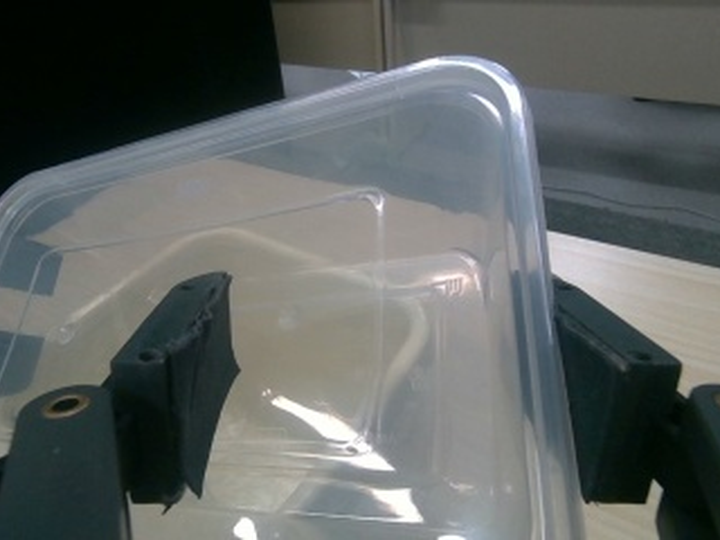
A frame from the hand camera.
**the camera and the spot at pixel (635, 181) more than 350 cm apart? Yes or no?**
No.

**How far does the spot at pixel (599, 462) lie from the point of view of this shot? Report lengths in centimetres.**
7.6

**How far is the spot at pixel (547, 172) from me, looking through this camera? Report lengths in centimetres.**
187.1

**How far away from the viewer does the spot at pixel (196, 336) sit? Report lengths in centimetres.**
7.7

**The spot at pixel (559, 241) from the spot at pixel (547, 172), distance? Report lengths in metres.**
1.511

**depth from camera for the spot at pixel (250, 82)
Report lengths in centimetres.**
142.7

